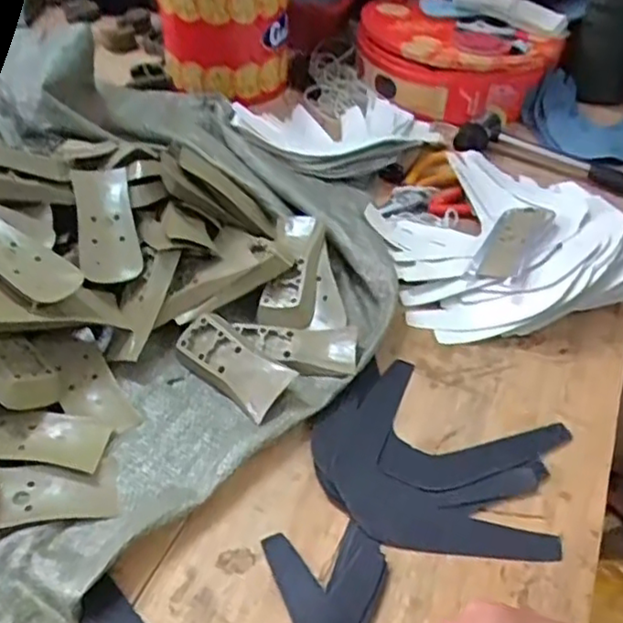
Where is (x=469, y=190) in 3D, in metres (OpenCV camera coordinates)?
(0.151, -0.115, 0.632)

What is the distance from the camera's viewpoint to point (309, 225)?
54.4 centimetres

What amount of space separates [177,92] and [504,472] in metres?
0.567

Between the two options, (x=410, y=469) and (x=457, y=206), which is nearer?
(x=410, y=469)

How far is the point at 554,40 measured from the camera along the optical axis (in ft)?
2.556

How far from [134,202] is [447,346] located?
28.0cm

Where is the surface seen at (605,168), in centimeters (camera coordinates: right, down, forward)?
(30.5, -14.8, 68.8)

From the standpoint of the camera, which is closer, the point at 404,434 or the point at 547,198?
the point at 404,434

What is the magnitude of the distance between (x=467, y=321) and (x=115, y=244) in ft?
0.924

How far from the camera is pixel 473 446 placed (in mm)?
453

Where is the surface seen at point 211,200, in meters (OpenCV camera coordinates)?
(-0.085, -0.094, 0.562)

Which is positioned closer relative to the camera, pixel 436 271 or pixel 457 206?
pixel 436 271

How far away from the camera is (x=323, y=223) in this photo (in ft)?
1.802

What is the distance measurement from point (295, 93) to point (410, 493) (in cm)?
53.3

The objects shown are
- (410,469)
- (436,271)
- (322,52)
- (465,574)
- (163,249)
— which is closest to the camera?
(465,574)

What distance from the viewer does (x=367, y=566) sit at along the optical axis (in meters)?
0.384

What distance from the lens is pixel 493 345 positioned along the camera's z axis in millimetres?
519

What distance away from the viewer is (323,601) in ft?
1.196

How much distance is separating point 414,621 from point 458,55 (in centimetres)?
56.9

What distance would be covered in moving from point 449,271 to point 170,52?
1.460 feet

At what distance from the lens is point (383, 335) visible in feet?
1.687

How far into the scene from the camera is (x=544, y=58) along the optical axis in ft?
2.475

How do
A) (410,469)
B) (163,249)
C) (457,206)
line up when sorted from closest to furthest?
(410,469)
(163,249)
(457,206)
